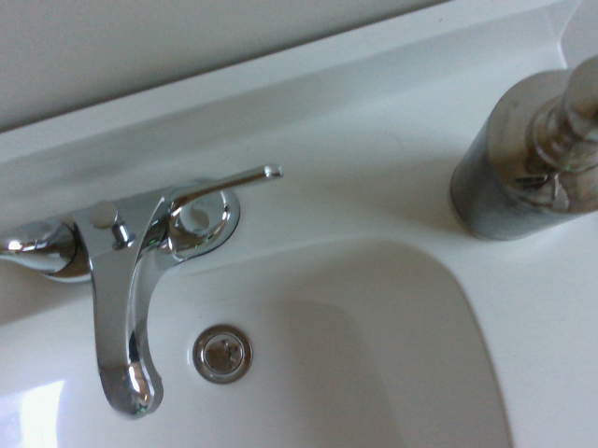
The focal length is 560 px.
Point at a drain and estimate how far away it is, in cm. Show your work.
Location: (222, 347)
Endpoints: (192, 354), (251, 354)
Span in the image = 251 − 192 = 59 px
True span ≈ 3.9 cm
Distance = focal length × true span ÷ span in the image = 560 × 3.9 ÷ 59 = 37.0 cm
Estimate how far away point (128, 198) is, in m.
0.38
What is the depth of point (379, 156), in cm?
37.4
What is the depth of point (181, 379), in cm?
37.1
